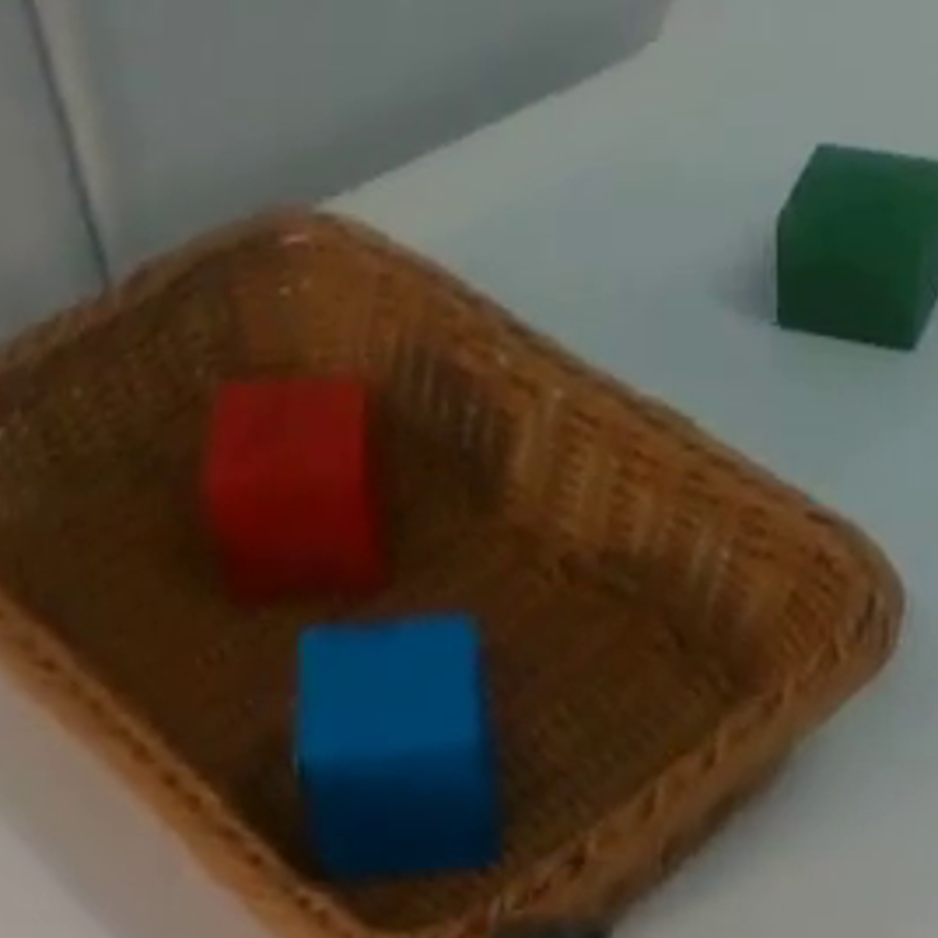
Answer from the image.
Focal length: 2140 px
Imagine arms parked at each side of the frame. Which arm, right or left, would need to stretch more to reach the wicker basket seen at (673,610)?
left
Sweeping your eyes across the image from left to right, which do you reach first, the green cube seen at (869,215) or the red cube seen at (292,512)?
the red cube
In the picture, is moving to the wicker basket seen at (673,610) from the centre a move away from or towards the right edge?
towards
